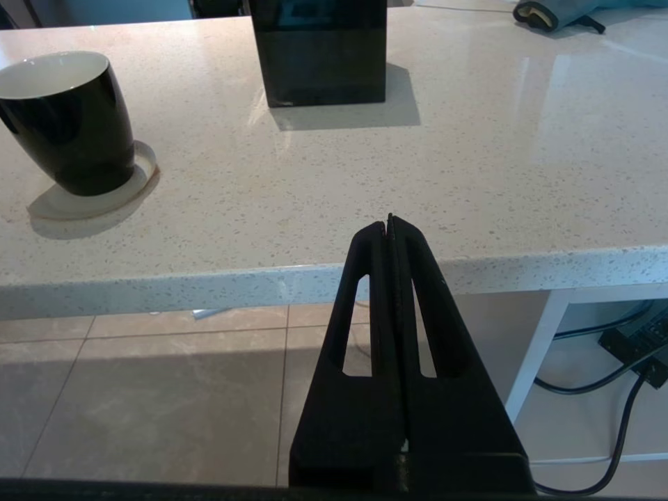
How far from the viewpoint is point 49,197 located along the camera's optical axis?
37.3 cm

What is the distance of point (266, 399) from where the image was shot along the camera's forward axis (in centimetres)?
113.4

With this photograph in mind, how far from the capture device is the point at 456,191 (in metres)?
0.336

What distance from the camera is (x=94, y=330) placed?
131.9 centimetres

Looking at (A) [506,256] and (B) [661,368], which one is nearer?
(A) [506,256]

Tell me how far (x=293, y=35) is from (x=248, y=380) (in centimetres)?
94.7

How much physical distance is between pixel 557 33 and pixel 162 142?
0.489 meters

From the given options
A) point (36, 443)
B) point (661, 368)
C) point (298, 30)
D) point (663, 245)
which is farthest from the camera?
point (36, 443)

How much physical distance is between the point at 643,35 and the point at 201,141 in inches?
21.20

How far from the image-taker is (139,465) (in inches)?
41.50

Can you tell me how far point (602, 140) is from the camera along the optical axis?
376mm

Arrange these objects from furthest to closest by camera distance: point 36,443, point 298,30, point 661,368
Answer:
point 36,443, point 661,368, point 298,30

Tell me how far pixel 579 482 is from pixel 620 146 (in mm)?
491

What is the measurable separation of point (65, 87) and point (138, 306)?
19.3cm

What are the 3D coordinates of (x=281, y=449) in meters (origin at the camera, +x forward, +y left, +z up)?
(1.053, 0.122, -0.466)

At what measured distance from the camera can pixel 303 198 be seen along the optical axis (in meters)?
0.336

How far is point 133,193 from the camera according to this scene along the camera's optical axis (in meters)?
0.366

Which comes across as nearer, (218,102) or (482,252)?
(482,252)

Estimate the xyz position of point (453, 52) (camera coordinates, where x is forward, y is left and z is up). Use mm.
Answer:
(523, -141, 233)

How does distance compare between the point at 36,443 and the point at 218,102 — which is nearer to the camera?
the point at 218,102

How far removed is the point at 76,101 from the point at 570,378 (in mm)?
671

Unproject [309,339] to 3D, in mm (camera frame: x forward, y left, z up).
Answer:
(1240, 64, -243)

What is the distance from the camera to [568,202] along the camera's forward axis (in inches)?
12.68
